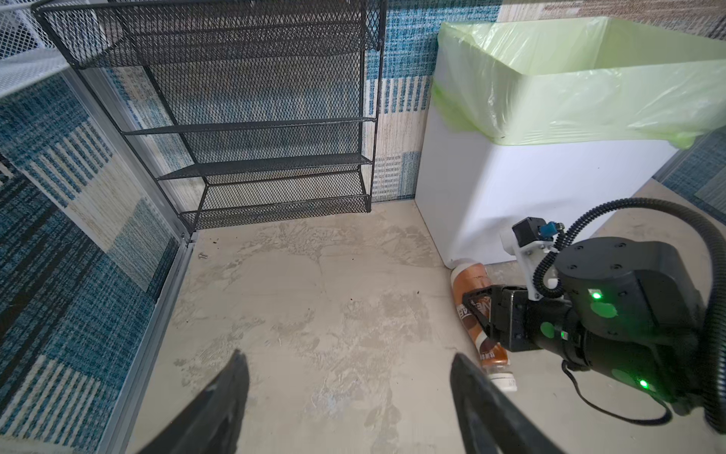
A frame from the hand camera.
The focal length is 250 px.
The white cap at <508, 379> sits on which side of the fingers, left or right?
right
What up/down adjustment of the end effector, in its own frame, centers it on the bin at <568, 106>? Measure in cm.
up 6.8 centimeters
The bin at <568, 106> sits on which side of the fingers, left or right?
right
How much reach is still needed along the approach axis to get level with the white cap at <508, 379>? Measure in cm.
14.1 centimeters
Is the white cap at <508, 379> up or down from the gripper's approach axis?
down
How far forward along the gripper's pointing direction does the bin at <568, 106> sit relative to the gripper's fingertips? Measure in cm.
21.9 centimeters
